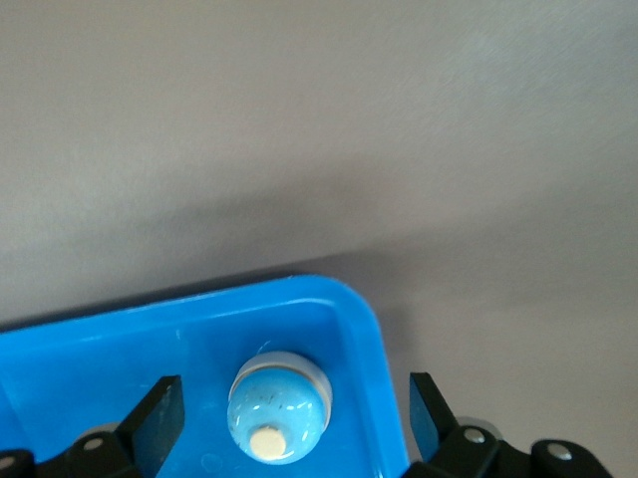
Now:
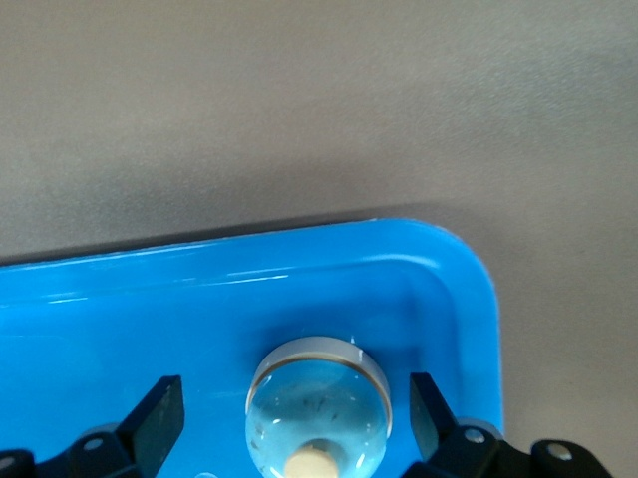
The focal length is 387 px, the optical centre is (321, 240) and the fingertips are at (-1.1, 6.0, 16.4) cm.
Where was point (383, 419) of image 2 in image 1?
[321, 407]
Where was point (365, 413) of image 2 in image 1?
[306, 403]
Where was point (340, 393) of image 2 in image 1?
[285, 391]
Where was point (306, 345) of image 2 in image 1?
[265, 357]
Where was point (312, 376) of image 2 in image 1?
[267, 380]
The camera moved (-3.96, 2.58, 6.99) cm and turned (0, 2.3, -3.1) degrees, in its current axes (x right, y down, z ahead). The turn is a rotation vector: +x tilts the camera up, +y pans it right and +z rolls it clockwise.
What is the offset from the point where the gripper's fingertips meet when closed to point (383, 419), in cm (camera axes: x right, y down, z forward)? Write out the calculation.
Match in image 1: (321, 407)
Lens distortion: small
With the camera's turn undone = (321, 407) rotated by (0, -2.3, 3.1) degrees = (296, 407)
Parallax in x = 296 - 383 = -87 px
Pixels from centre = 296 - 321 = -25 px
Depth = (focal length * move right - pixels from centre * move ahead) / parallax = (387 * (-3.96) - (-25) * 6.99) / (-87) = (-1532.52 - (-174.75)) / (-87) = -1357.77 / (-87) = 15.6 cm
Right of the camera = (x - centre x) * depth / focal length = (383 - 321) * 15.6 / 387 = 2.5 cm
Down from the camera = (y - centre y) * depth / focal length = (419 - 240) * 15.6 / 387 = 7.2 cm
From the fingertips = (right, down, depth) - fingertips = (2.5, 7.2, 15.6) - (-1.1, 6.0, 16.4) = (3.6, 1.2, -0.8) cm
Between the fingers? maybe
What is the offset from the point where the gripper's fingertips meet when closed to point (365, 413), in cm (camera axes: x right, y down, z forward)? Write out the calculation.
Match in image 1: (306, 403)
Lens distortion: small
With the camera's turn undone = (306, 403) rotated by (0, -2.3, 3.1) degrees = (282, 402)
Parallax in x = 282 - 365 = -83 px
Pixels from centre = 282 - 321 = -39 px
Depth = (focal length * move right - pixels from centre * move ahead) / parallax = (387 * (-3.96) - (-39) * 6.99) / (-83) = (-1532.52 - (-272.61)) / (-83) = -1259.91 / (-83) = 15.2 cm
Right of the camera = (x - centre x) * depth / focal length = (365 - 321) * 15.2 / 387 = 1.7 cm
Down from the camera = (y - centre y) * depth / focal length = (413 - 240) * 15.2 / 387 = 6.8 cm
From the fingertips = (right, down, depth) - fingertips = (1.7, 6.8, 15.2) - (-1.1, 6.0, 16.4) = (2.8, 0.8, -1.2) cm
Between the fingers? maybe
